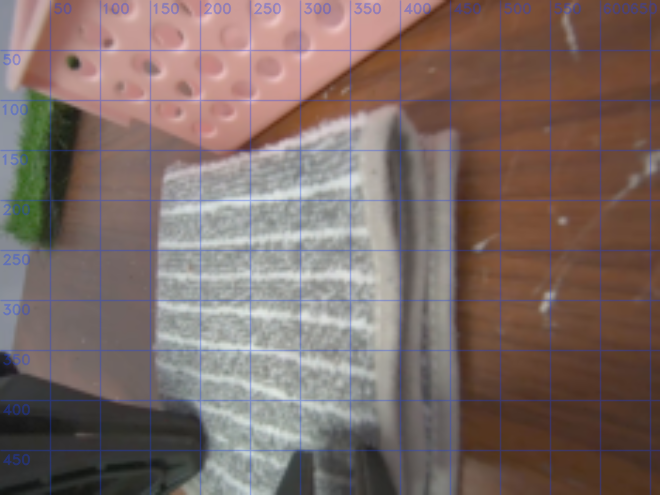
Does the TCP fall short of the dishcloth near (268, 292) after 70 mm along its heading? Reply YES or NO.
NO
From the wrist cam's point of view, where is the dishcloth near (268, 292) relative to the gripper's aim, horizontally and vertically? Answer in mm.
You point straight at the dishcloth near (268, 292) after moving 18 mm left and 33 mm up.
